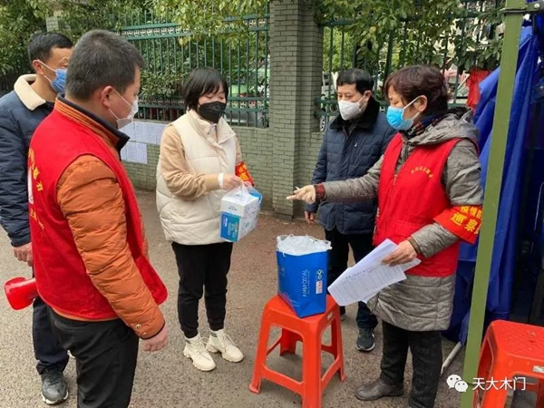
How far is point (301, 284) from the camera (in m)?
2.354
